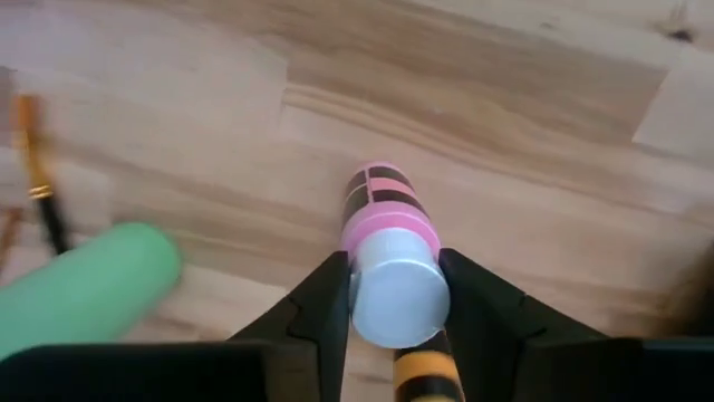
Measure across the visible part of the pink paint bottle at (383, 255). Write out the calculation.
True size ≈ 2.6 cm
Edges: (350, 260), (440, 248)
Apparent size = √((440 - 350)² + (260 - 248)²) = 91 px
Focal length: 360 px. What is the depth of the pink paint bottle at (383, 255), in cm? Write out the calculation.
Depth = focal length × true size / apparent size = 360 × 2.6 / 91 = 10.3 cm
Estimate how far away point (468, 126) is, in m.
0.18
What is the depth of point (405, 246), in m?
0.09
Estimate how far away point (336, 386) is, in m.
0.08
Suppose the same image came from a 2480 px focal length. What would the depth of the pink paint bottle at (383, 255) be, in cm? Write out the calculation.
Depth = focal length × true size / apparent size = 2480 × 2.6 / 91 = 70.9 cm
